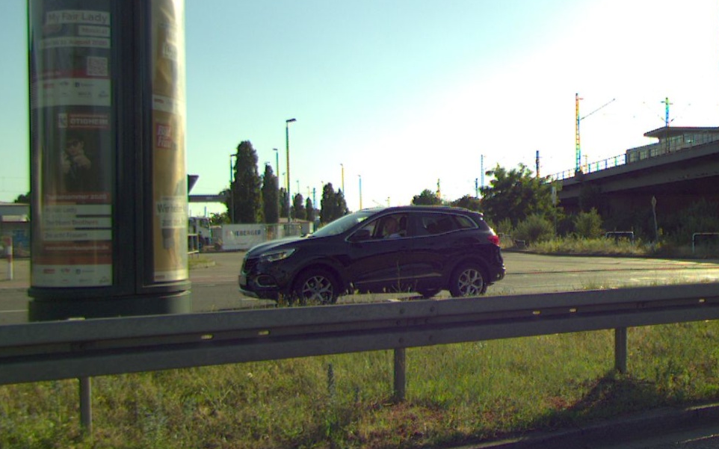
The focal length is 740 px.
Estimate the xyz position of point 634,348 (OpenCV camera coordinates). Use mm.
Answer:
(2566, 1122, 6574)

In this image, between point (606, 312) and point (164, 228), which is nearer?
point (606, 312)

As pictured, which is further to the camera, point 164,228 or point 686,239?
point 686,239

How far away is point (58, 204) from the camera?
774 cm

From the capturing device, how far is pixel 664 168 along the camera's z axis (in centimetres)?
5823

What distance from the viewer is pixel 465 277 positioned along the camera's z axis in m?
12.5

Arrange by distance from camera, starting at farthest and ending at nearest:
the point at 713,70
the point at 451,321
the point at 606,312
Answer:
the point at 713,70 > the point at 606,312 > the point at 451,321

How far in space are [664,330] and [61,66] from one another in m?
6.22

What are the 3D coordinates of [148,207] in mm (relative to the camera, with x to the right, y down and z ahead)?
(-2086, -173, 8002)

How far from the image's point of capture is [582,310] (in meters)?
5.44

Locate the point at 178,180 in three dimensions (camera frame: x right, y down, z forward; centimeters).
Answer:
(-186, -45, 826)

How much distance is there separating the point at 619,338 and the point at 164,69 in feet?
17.5

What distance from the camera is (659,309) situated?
570 cm

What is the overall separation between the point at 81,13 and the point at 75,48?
1.10 ft

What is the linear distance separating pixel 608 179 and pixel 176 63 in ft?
229

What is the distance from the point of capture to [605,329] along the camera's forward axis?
7424mm

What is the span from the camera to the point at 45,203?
7.78 m

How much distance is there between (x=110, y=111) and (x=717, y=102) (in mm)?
8606

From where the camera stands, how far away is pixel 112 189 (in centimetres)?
773

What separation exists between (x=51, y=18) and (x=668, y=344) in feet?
21.5

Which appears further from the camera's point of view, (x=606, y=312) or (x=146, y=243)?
(x=146, y=243)

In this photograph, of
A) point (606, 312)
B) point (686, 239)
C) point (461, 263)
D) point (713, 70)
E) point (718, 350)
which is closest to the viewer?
point (606, 312)

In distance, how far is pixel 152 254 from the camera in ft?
26.3
